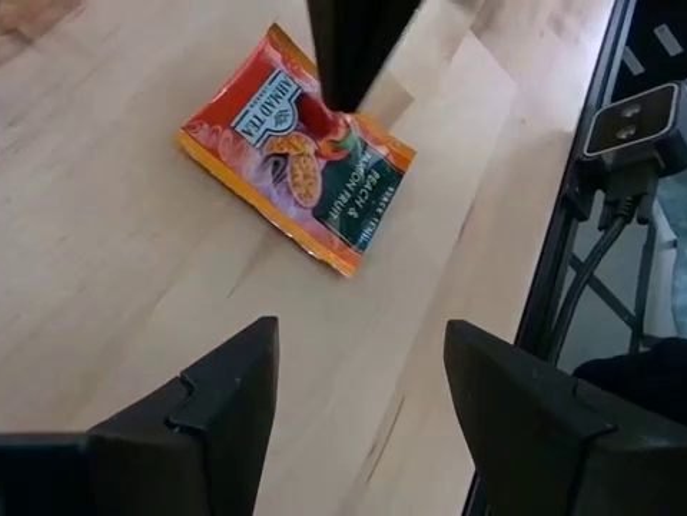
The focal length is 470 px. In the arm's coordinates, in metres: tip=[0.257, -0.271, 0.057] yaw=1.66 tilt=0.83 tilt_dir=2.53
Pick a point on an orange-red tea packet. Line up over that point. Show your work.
Orange-red tea packet: at (312, 164)
Spot straight below the gripper: (270, 353)
Gap right in the image ~ 0.011 m
Gap up in the image ~ 0.067 m
Image right, in the arm's axes = (cos(yaw), sin(yaw)) = (cos(1.66), sin(1.66)) = (-0.089, 0.996)
Image up, in the arm's axes = (-sin(yaw), cos(yaw)) = (-0.996, -0.089)
Move = gap right * image right + gap up * image up = 0.011 * (-0.089, 0.996) + 0.067 * (-0.996, -0.089) = (-0.068, 0.005) m
New position = tip + move = (0.257, -0.271) + (-0.068, 0.005) = (0.189, -0.266) m
Distance to move = sqrt((-0.068)**2 + 0.005**2) = 0.068 m
Lined up already (within 0.02 m)? 0.068 >= 0.02, so no
